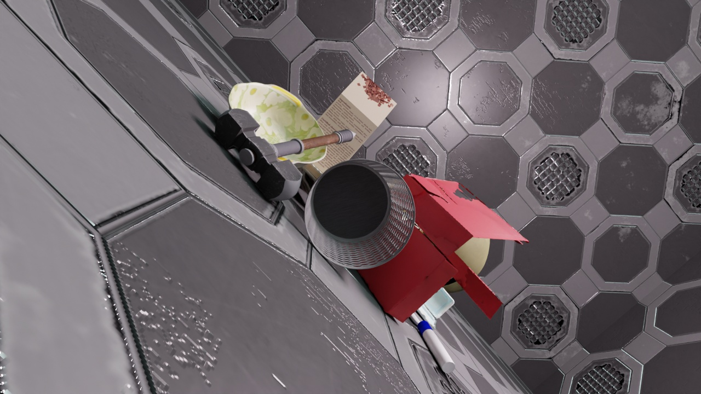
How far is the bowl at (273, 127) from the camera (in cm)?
85.9
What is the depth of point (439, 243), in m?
0.819
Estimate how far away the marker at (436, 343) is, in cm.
90.0
